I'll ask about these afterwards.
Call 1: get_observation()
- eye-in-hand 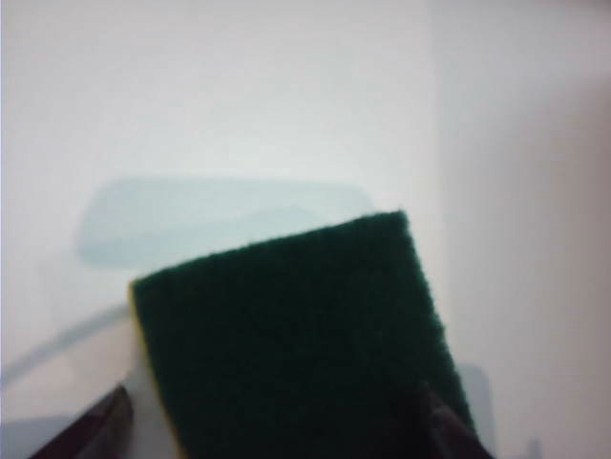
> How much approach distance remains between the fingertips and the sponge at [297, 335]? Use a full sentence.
Depth-wise, along the approach, the sponge at [297, 335] lies in front of the fingers by 0.9 cm.
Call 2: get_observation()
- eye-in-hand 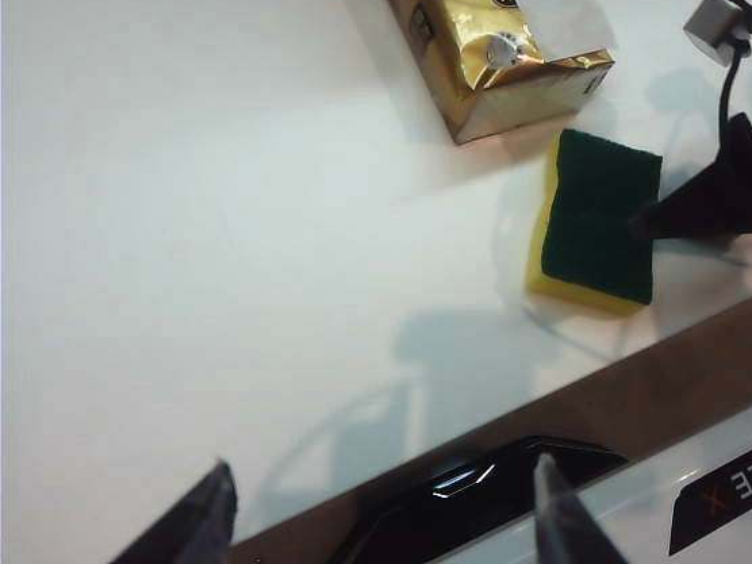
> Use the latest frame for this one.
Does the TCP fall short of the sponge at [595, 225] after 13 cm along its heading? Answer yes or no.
Yes
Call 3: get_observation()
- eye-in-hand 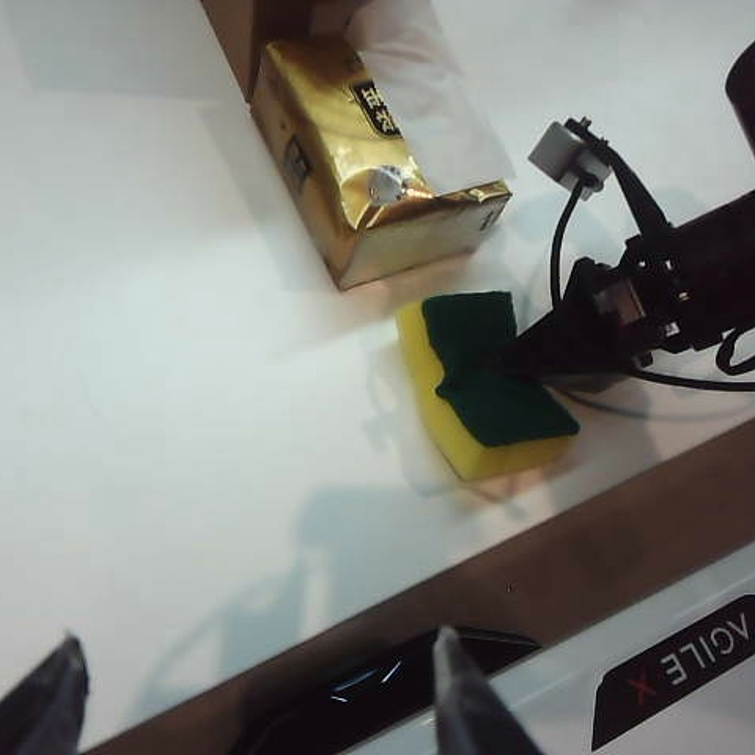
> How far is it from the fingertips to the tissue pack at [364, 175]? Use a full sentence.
The distance from the fingertips to the tissue pack at [364, 175] is 32.0 cm.
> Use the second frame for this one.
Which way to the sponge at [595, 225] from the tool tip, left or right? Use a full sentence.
With the gripper as reference, the sponge at [595, 225] sits to the right.
